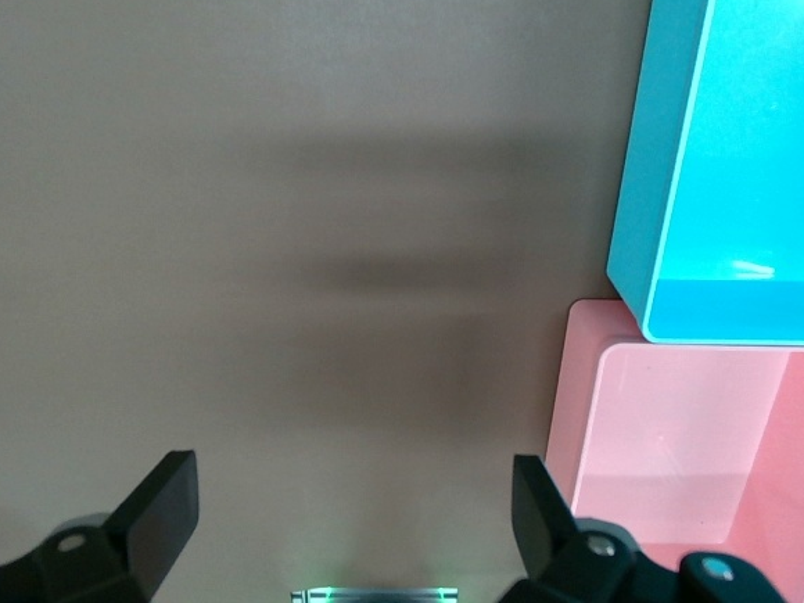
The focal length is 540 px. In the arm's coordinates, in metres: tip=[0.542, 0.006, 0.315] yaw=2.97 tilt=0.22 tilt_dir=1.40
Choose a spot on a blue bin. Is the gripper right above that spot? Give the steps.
Blue bin: pixel (722, 257)
Going straight down, the gripper lands at: (379, 219)
Error right in the picture ≈ 0.309 m
Error up in the picture ≈ -0.038 m
Picture right, in the arm's axes = (cos(yaw), sin(yaw)) = (cos(2.97), sin(2.97)) = (-0.985, 0.171)
Picture up, in the arm's axes = (-sin(yaw), cos(yaw)) = (-0.171, -0.985)
Move = error right · picture right + error up · picture up = 0.309 · (-0.985, 0.171) + (-0.038) · (-0.171, -0.985) = (-0.298, 0.090) m
Goal = tip + move = (0.542, 0.006) + (-0.298, 0.090) = (0.244, 0.096) m
Length of the move = √((-0.298)² + 0.090²) = 0.311 m
Lined up (within 0.02 m)? 0.311 ≥ 0.02, so no
